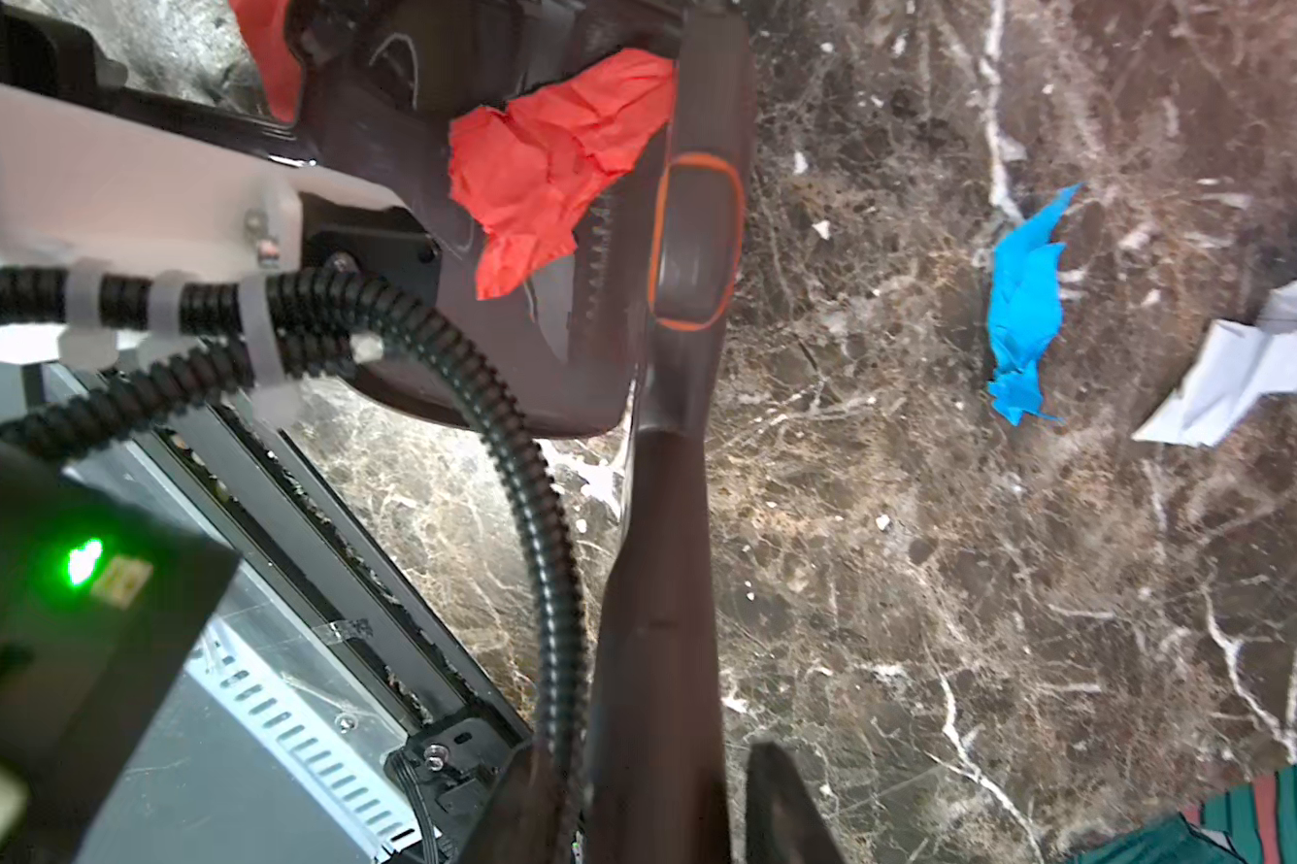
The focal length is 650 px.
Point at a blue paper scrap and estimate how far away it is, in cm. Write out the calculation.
Position in the image: (1027, 307)
Endpoints: (1014, 424), (1037, 214)
Apparent size = √((1037 − 1014)² + (424 − 214)²) = 211 px
Actual size ≈ 9.0 cm
Distance from the camera = focal length × actual size / apparent size = 650 × 9.0 / 211 = 27.7 cm
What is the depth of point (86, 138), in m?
0.131
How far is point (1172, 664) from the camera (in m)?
0.395
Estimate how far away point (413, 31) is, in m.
0.230
